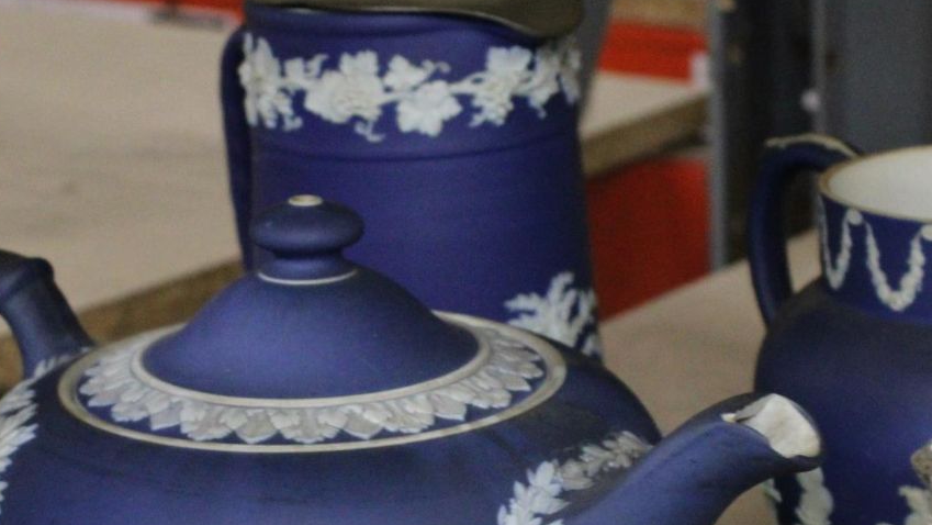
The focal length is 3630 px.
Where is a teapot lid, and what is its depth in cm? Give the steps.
Position in the image: (311, 357)
Edges: (63, 378), (556, 348)
Apparent size = √((556 − 63)² + (378 − 348)²) = 494 px
True size ≈ 12.2 cm
Distance = focal length × true size ÷ apparent size = 3630 × 12.2 ÷ 494 = 89.6 cm
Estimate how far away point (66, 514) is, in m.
0.881
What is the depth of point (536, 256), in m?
1.077
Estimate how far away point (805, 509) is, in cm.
99.7
